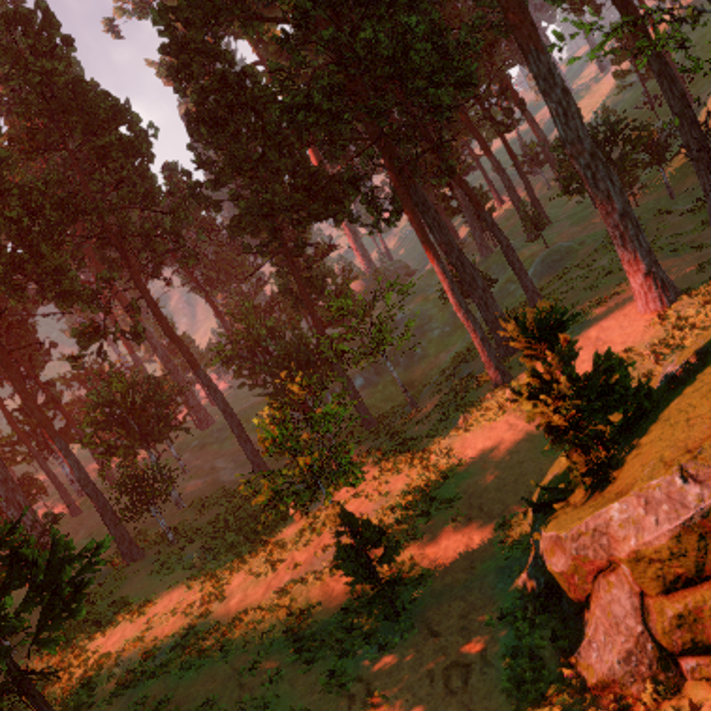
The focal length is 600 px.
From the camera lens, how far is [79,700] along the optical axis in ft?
64.8

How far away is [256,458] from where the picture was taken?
1432 inches

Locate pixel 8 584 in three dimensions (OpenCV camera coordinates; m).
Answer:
(-9.16, 6.06, 15.59)

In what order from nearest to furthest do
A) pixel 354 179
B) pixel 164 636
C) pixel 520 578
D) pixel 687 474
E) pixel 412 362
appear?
1. pixel 687 474
2. pixel 520 578
3. pixel 164 636
4. pixel 354 179
5. pixel 412 362

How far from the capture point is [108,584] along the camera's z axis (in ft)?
97.7

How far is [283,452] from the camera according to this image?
32.4 meters

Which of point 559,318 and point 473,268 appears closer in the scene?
point 559,318

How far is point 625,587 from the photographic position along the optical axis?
10.4 metres

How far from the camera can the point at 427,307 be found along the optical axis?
50234mm

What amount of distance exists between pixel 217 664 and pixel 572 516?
12380 millimetres

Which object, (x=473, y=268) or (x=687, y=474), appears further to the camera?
(x=473, y=268)

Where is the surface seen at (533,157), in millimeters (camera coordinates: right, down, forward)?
(18518, -20534, 63635)

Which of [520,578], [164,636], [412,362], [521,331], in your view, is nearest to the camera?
[521,331]

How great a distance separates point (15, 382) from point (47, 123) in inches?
630

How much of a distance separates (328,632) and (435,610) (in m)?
3.51

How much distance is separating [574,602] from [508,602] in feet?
7.93

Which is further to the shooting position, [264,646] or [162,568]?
[162,568]

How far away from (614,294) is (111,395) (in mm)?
27901

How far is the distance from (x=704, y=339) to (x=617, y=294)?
48.6ft

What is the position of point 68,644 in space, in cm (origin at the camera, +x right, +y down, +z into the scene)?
(-1216, 1229, 2499)

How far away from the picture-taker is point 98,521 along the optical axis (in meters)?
41.8

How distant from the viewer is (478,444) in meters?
22.3

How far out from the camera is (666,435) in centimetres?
1001
